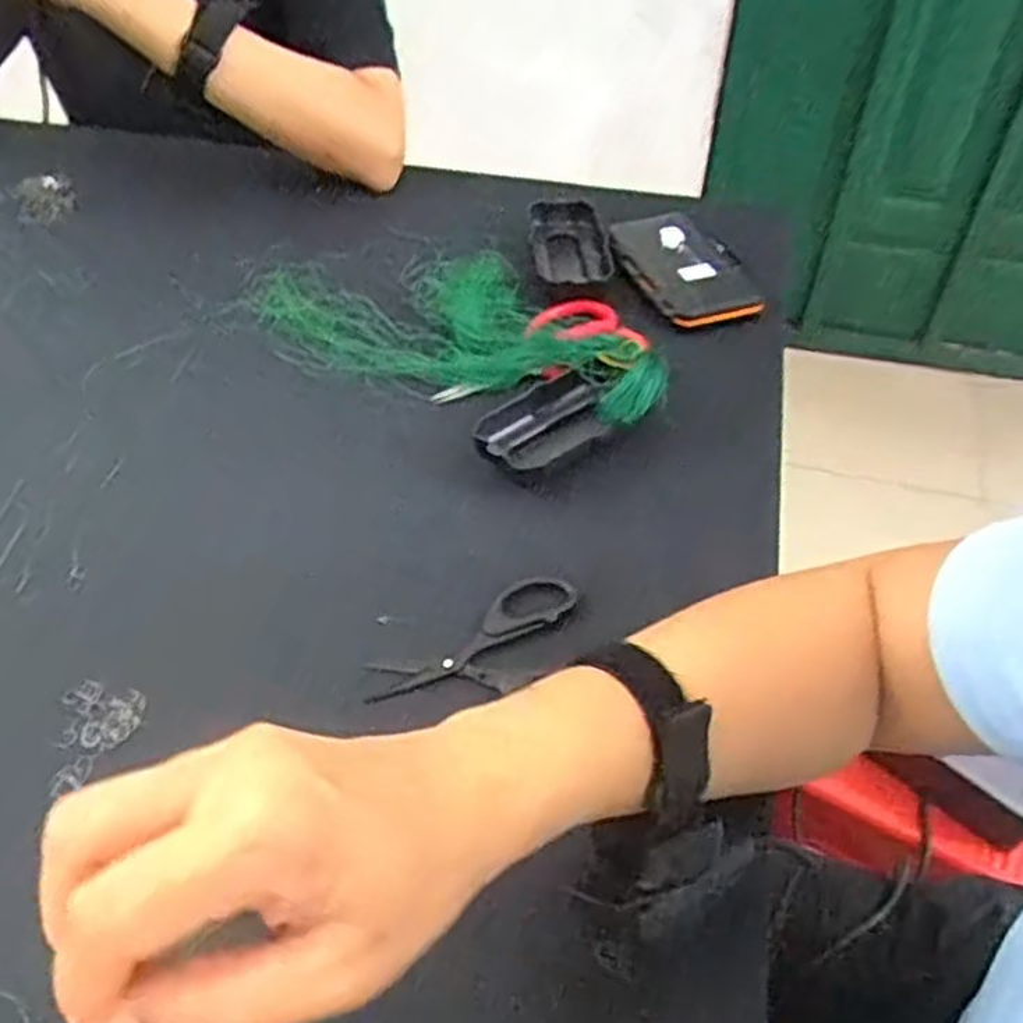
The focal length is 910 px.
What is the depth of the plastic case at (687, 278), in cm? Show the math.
Endpoints: (610, 226), (763, 309)
Physical size: about 12.8 cm
Apparent size = sqrt((763 - 610)^2 + (309 - 226)^2) = 174 px
Depth = focal length * physical size / apparent size = 910 * 12.8 / 174 = 66.9 cm
